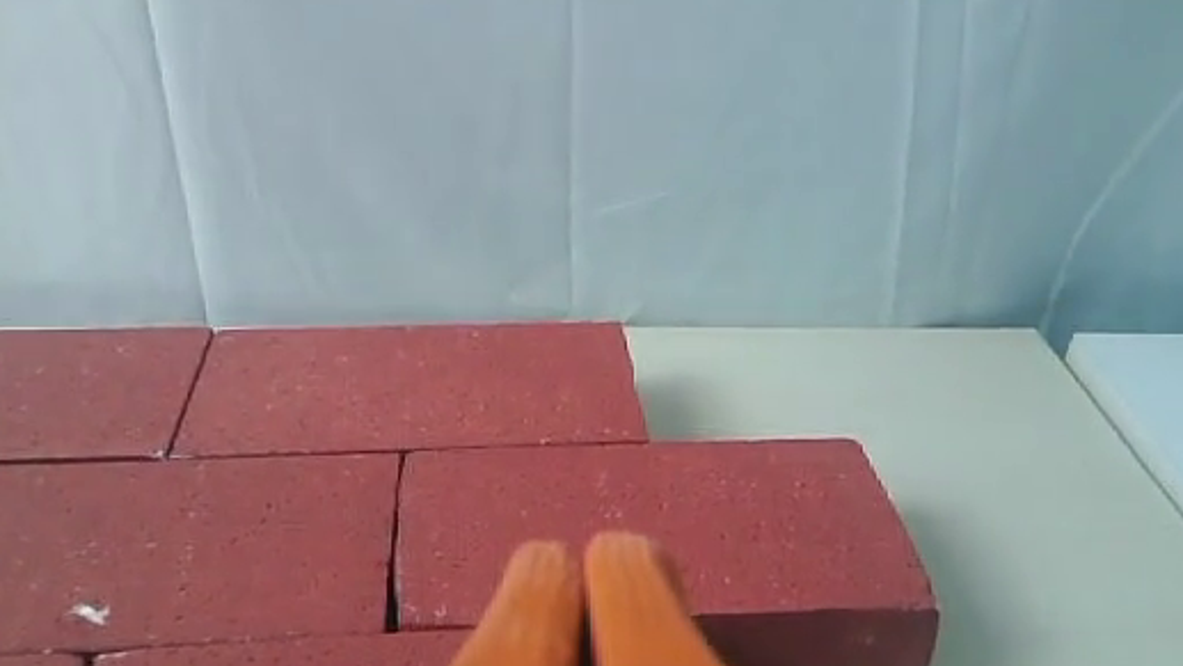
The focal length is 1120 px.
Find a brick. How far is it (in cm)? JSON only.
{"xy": [280, 392], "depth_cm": 59.5}
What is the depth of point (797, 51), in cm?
67.8
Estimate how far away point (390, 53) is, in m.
0.670
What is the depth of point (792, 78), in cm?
68.7
